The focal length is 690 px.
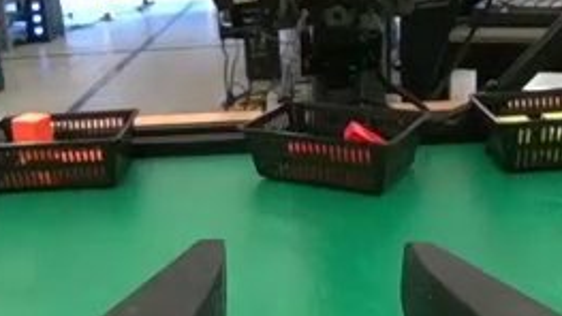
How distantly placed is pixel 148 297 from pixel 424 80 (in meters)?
1.035

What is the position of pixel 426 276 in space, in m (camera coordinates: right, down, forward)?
(0.019, 0.016, 0.094)

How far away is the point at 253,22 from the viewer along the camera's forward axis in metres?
0.589

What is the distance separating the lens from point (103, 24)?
5686 millimetres

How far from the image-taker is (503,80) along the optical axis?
2.425ft

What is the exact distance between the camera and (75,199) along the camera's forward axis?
0.650 metres

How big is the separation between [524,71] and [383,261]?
1.096 ft

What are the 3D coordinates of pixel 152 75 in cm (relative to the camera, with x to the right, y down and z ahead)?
(-85.1, -54.2, 453.3)

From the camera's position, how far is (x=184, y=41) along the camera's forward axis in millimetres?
5246

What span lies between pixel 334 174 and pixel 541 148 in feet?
0.633

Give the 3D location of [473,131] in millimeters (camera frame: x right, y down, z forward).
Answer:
(203, -28, 744)

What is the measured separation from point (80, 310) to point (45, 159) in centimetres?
23.6

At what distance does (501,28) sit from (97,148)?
2.044ft

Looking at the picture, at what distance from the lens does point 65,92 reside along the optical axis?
4.258 m

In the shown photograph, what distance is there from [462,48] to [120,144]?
0.563m

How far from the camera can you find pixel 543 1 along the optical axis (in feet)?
3.389

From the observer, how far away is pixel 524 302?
83 mm

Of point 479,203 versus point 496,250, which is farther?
point 479,203

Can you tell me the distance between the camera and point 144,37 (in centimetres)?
541.5
